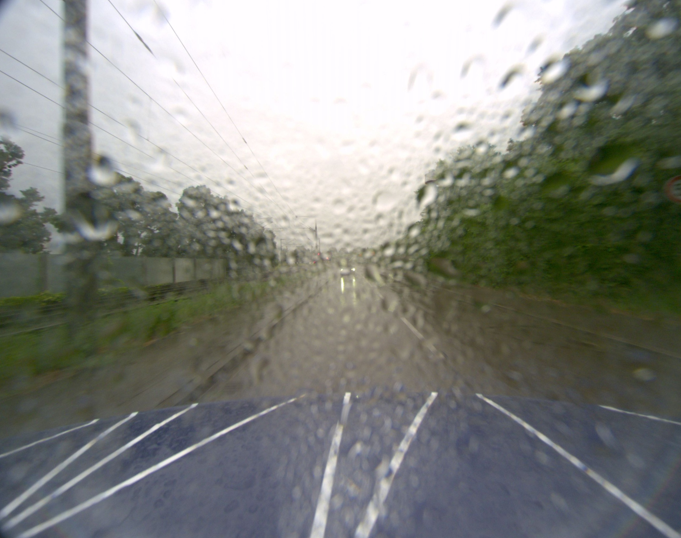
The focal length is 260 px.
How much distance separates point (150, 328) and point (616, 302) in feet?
34.7

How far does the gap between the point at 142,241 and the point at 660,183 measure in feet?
74.5

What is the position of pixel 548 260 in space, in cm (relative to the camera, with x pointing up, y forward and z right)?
(28, 805, 671)

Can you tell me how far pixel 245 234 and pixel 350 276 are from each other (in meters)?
14.8

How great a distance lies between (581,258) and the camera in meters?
6.91

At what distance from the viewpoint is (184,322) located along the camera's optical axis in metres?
6.21

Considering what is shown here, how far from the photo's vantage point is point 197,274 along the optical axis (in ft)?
67.7

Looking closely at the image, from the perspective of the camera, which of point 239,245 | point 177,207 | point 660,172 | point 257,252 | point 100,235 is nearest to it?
point 660,172

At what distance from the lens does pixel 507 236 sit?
9.99 meters

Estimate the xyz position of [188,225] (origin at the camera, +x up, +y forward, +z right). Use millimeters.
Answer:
(3890, 23481, -13702)

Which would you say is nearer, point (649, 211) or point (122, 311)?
point (122, 311)

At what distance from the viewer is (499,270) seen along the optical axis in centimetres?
1066

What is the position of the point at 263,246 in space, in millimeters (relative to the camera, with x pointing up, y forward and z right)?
(3923, 44162, -13074)

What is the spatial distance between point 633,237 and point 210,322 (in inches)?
450

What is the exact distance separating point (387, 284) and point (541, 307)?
1061 cm

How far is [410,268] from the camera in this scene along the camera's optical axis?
2699cm

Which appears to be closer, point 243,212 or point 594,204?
point 594,204

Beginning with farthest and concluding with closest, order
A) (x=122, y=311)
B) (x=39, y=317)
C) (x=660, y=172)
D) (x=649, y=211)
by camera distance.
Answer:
1. (x=39, y=317)
2. (x=649, y=211)
3. (x=660, y=172)
4. (x=122, y=311)

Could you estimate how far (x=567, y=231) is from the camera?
7.05 meters

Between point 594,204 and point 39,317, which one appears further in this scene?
point 39,317

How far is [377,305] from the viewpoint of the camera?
989 cm

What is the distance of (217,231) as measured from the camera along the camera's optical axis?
24.9 m

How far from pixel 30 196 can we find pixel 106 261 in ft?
33.7
